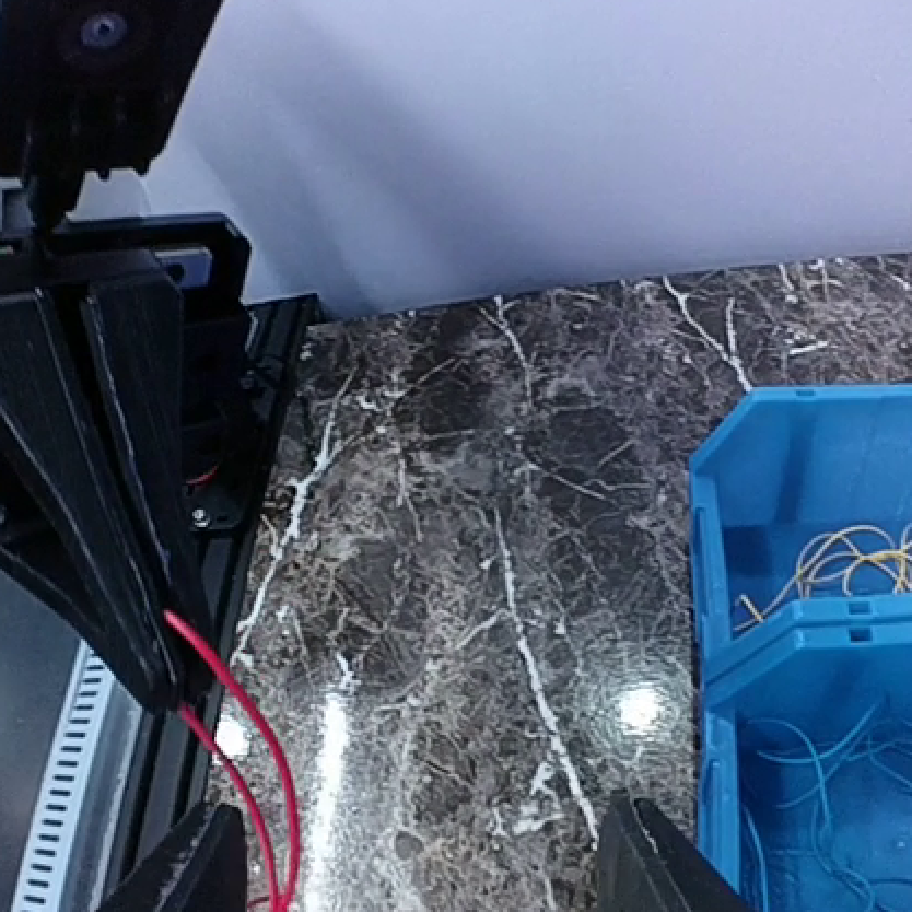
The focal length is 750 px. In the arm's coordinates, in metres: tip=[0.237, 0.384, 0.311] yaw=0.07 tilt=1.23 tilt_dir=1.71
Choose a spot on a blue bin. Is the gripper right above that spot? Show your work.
Blue bin: at (805, 462)
Spot straight below the gripper: below the picture
Gap right in the picture ~ 0.191 m
Gap up in the picture ~ 0.259 m
Picture right, in the arm's axes = (cos(yaw), sin(yaw)) = (cos(0.07), sin(0.07)) = (0.998, 0.070)
Picture up, in the arm's axes = (-sin(yaw), cos(yaw)) = (-0.070, 0.998)
Move = gap right * picture right + gap up * picture up = 0.191 * (0.998, 0.070) + 0.259 * (-0.070, 0.998) = (0.172, 0.272) m
Goal = tip + move = (0.237, 0.384) + (0.172, 0.272) = (0.409, 0.656) m
Distance to move = sqrt(0.172**2 + 0.272**2) = 0.322 m
Lined up (within 0.02 m)? 0.322 >= 0.02, so no
